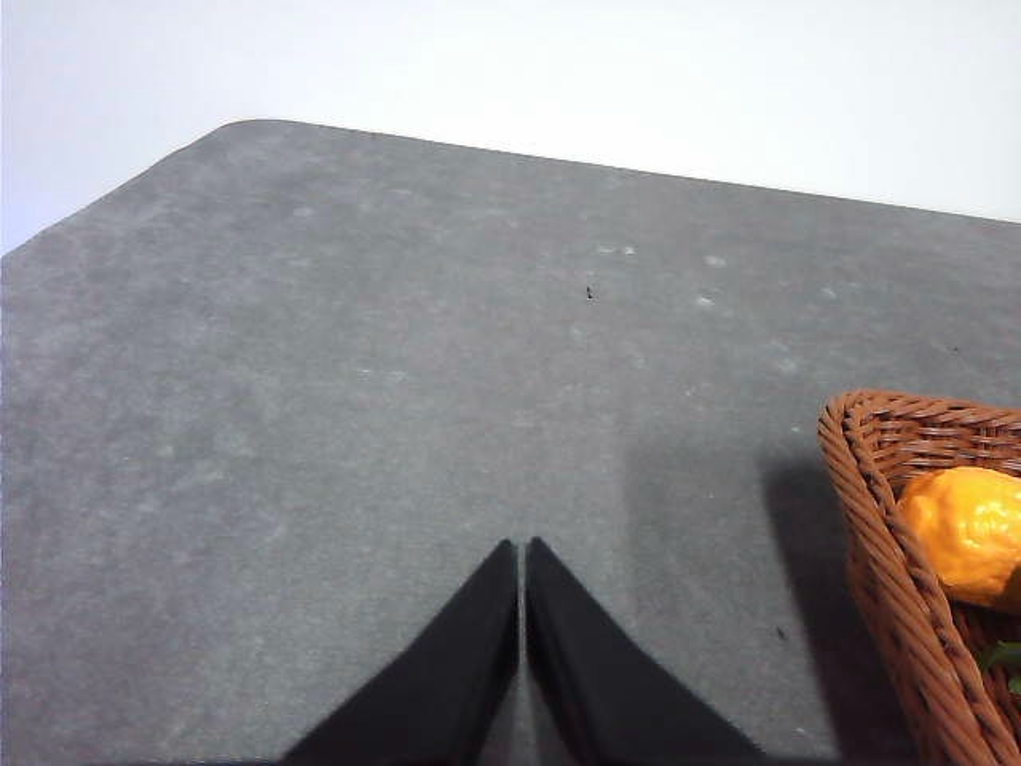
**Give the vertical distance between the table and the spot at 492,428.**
Its height is 0.0 cm.

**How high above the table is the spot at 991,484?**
It's 6.4 cm up.

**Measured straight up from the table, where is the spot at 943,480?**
It's 5.9 cm up.

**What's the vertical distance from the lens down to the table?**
It's 21.3 cm up.

